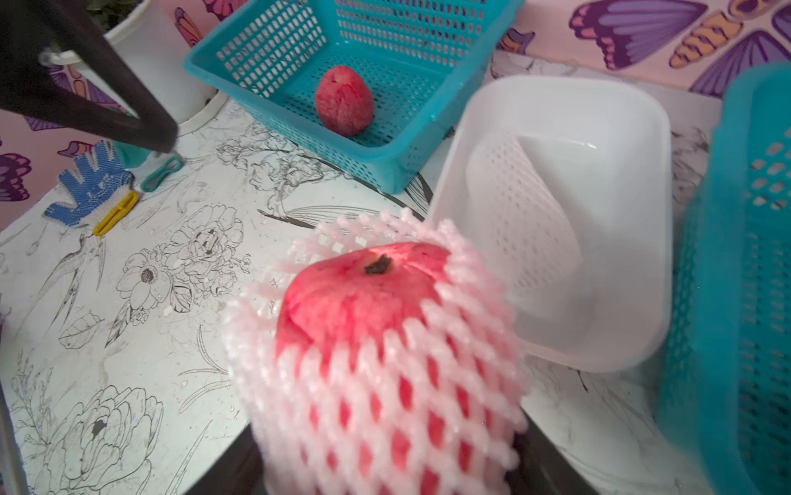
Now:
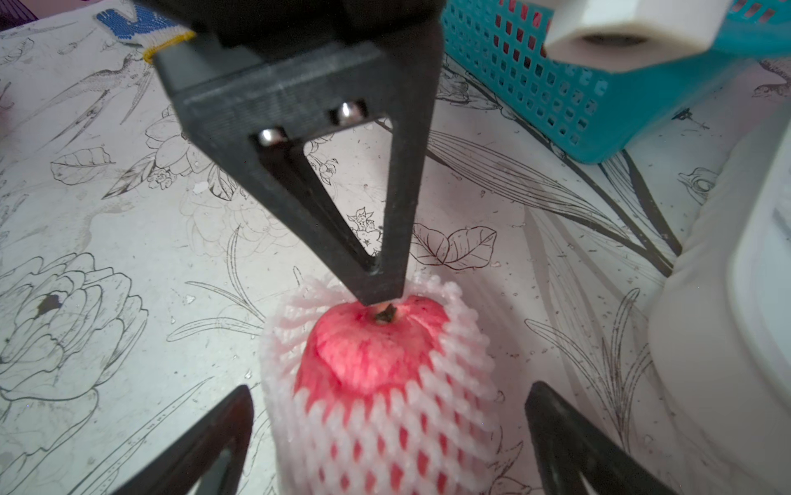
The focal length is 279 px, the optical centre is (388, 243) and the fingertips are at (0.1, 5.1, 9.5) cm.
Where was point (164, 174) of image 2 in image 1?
[140, 313]
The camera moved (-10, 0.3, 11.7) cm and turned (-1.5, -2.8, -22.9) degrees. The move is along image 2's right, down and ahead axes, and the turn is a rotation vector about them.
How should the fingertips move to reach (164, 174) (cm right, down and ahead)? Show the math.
Match in image 1: (140, 313)
Lens distortion: small, but non-square pixels can throw off triangulation
Depth ≈ 22.7 cm
Right of the camera ≈ -18.4 cm
Down from the camera ≈ -5.2 cm
Offset = (right, down, depth) - fingertips = (-18.4, -5.2, 22.7) - (0.1, 5.1, 9.5) = (-18.5, -10.3, 13.2) cm
Would closing now pinch that exact spot? no
